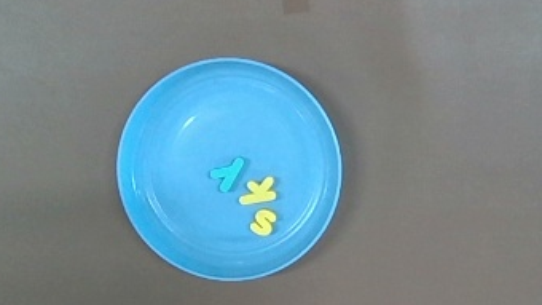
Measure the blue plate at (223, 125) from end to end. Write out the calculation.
True span ≈ 19.9 cm
Edges: (229, 58), (229, 280)
Span in the image = 280 − 58 = 222 px
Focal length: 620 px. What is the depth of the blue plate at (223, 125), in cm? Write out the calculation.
Distance = focal length × true span / span in the image = 620 × 19.9 / 222 = 55.6 cm
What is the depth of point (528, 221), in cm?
58.0
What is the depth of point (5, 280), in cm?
57.6
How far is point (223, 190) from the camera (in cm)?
56.1
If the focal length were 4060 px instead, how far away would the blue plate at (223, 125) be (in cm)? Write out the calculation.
Distance = focal length × true span / span in the image = 4060 × 19.9 / 222 = 363.9 cm
